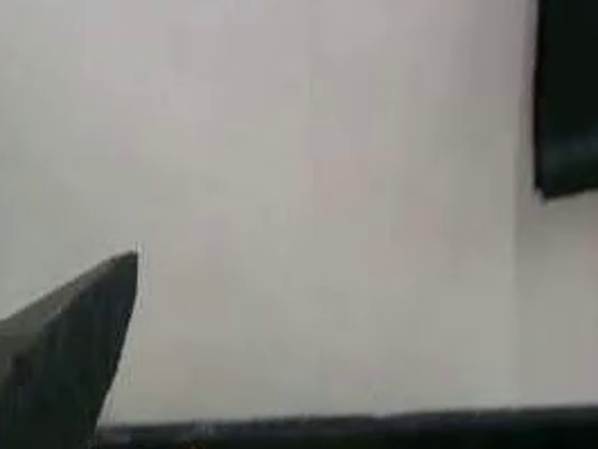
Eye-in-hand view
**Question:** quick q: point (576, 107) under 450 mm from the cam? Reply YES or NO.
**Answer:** YES

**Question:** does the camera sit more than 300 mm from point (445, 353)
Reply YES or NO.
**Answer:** YES

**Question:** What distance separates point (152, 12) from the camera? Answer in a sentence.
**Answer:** The camera is 382 mm from point (152, 12).

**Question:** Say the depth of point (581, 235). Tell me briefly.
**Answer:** 428 mm from the camera.

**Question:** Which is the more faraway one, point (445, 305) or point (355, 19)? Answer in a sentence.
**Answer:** Point (445, 305) is further away.

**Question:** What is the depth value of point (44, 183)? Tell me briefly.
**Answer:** Close to 427 mm.

